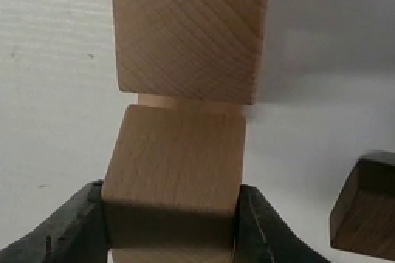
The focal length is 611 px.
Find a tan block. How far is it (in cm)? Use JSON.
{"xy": [174, 166], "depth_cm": 13.9}
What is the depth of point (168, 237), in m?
0.140
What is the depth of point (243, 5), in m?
0.115
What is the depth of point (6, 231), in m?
0.245
